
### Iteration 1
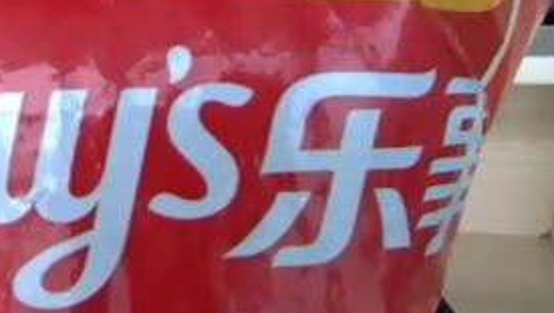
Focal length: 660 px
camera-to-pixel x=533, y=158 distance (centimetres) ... 57.7

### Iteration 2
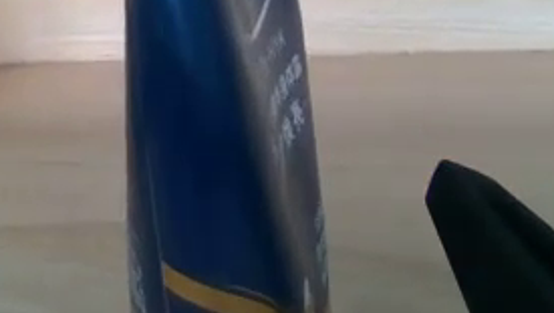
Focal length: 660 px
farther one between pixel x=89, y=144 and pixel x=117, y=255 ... pixel x=89, y=144

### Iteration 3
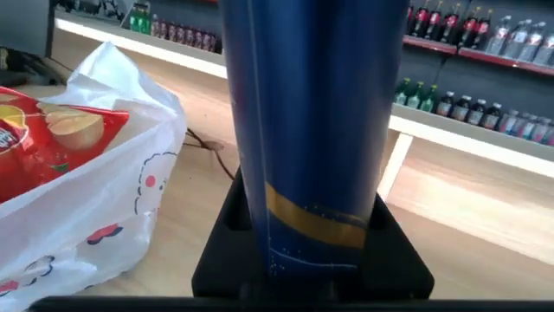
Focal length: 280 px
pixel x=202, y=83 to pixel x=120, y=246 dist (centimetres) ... 40.3
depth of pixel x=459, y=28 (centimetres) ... 157.7
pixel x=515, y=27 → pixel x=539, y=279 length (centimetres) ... 165.3
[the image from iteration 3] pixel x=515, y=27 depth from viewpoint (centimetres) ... 148.8
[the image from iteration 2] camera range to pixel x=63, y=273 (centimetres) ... 25.4
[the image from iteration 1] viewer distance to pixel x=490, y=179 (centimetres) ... 58.6
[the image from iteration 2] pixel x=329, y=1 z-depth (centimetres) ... 43.9
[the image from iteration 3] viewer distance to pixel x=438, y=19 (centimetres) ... 158.8
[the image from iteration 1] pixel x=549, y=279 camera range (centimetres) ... 52.4
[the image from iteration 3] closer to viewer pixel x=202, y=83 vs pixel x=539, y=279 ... pixel x=539, y=279
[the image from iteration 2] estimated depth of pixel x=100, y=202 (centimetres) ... 29.9
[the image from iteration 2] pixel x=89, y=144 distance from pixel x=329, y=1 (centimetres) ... 18.3
